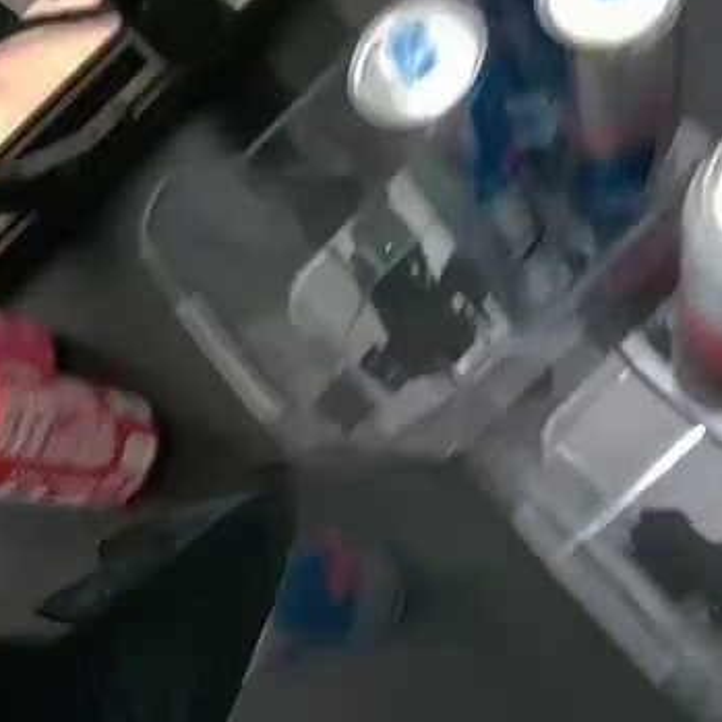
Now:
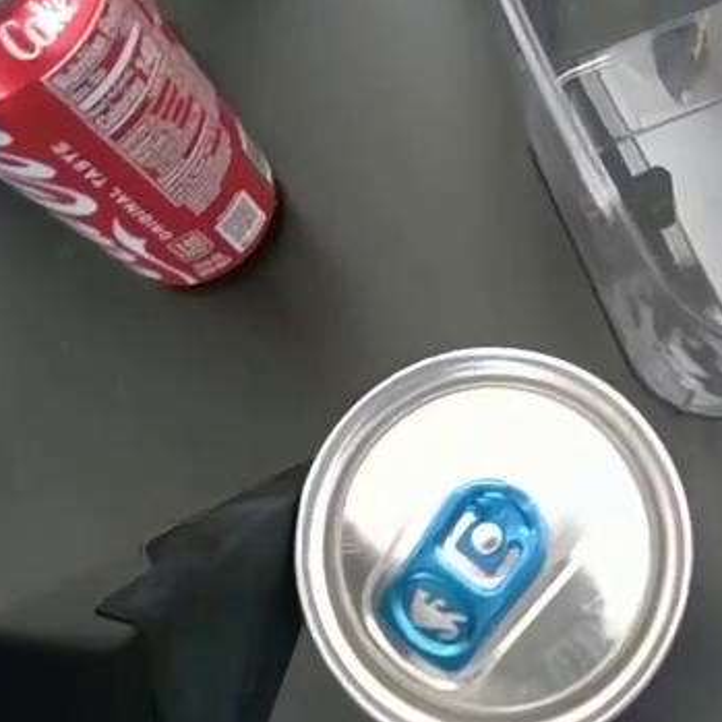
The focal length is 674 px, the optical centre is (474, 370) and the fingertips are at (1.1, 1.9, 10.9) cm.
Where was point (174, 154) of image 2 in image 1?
[76, 443]
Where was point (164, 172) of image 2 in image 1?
[75, 455]
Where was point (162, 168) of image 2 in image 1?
[73, 454]
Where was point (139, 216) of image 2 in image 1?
[73, 482]
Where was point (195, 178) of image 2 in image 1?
[96, 448]
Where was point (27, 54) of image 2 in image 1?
out of view
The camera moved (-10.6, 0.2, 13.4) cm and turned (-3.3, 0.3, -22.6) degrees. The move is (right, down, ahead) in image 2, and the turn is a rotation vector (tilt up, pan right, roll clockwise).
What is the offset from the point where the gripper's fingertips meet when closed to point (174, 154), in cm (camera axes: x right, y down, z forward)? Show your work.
Match in image 1: (76, 443)
Lens distortion: small
With the camera's turn undone = (76, 443) rotated by (3.3, -0.3, 22.6) degrees = (81, 245)
Disparity in x = 81 − 174 = -93 px
Pixels from centre = 81 − 474 = -393 px
Depth = (focal length × move right − pixels from centre × move ahead) / disparity = (674 × (-10.6) − (-393) × 13.4) / (-93) = (-7144.4 − (-5266.2)) / (-93) = -1878.2 / (-93) = 20.2 cm
Right of the camera = (x − centre x) × depth / focal length = (174 − 474) × 20.2 / 674 = -9.0 cm
Down from the camera = (y − centre y) × depth / focal length = (154 − 370) × 20.2 / 674 = -6.5 cm
From the fingertips = (right, down, depth) − fingertips = (-9.0, -6.5, 20.2) − (1.1, 1.9, 10.9) = (-10.1, -8.4, 9.3) cm
Between the fingers? no
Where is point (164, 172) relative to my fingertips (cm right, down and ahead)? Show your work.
Match in image 1: (75, 455)
Lens distortion: small
With the camera's turn undone = (75, 455) rotated by (3.3, -0.3, 22.6) degrees = (75, 256)
Disparity in x = 75 − 164 = -89 px
Pixels from centre = 75 − 474 = -399 px
Depth = (focal length × move right − pixels from centre × move ahead) / disparity = (674 × (-10.6) − (-399) × 13.4) / (-89) = (-7144.4 − (-5346.6)) / (-89) = -1797.8 / (-89) = 20.2 cm
Right of the camera = (x − centre x) × depth / focal length = (164 − 474) × 20.2 / 674 = -9.3 cm
Down from the camera = (y − centre y) × depth / focal length = (172 − 370) × 20.2 / 674 = -5.9 cm
From the fingertips = (right, down, depth) − fingertips = (-9.3, -5.9, 20.2) − (1.1, 1.9, 10.9) = (-10.4, -7.8, 9.3) cm
Between the fingers? no
